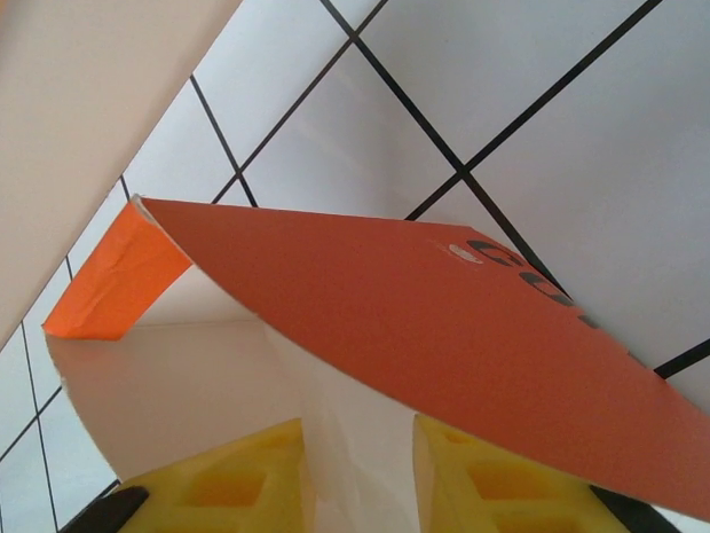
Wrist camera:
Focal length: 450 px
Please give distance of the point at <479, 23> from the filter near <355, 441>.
Around 187 mm.
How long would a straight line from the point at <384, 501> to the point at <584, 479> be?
Around 147 mm.
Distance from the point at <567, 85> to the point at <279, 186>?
Around 146 mm.
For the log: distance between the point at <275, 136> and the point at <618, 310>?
Around 191 mm.
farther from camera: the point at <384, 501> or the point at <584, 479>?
The point at <384, 501>.
